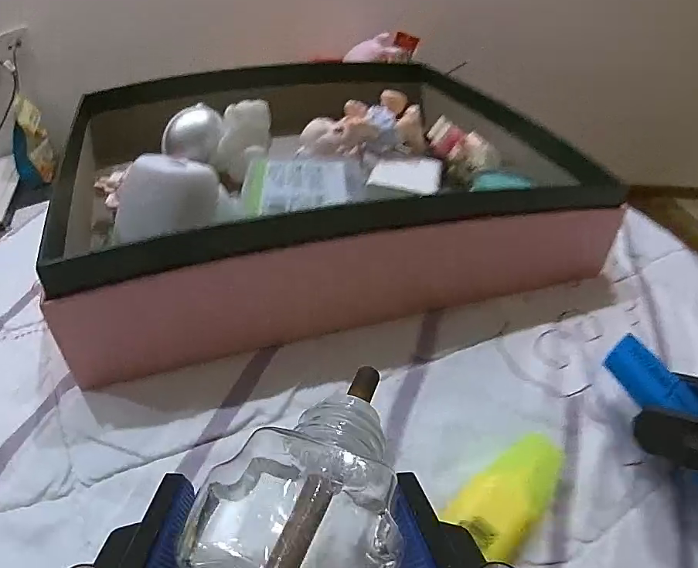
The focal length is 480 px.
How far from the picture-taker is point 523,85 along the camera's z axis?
1.550 meters

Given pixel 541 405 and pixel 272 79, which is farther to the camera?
pixel 272 79

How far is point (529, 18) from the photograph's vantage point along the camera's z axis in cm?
138.2

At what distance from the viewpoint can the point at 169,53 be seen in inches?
42.10

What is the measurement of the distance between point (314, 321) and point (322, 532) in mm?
105

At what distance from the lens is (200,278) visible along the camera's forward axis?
0.513ft

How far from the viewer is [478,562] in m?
0.078

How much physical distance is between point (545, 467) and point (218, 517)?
108 mm

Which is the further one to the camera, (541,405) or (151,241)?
(541,405)

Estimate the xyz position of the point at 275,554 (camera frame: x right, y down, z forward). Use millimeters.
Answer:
(-14, 55, 86)

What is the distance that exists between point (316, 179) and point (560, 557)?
0.627 feet

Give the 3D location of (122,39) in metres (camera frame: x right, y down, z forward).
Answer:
(-0.534, -0.642, 0.992)

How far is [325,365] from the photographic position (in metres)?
0.183

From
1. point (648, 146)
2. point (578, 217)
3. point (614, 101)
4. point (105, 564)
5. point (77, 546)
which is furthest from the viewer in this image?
point (648, 146)

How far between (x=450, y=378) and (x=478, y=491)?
5.7 cm

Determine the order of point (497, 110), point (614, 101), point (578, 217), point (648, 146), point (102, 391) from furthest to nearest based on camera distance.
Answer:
1. point (648, 146)
2. point (614, 101)
3. point (497, 110)
4. point (578, 217)
5. point (102, 391)

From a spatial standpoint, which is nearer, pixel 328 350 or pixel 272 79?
pixel 328 350

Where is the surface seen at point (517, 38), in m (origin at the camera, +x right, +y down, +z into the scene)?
(0.598, -0.861, 1.421)

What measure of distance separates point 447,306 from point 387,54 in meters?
1.113

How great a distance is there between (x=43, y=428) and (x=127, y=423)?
3.5 cm

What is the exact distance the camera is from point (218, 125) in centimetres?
26.2

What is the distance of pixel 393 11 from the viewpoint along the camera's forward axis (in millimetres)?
1234

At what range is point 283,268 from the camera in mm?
168
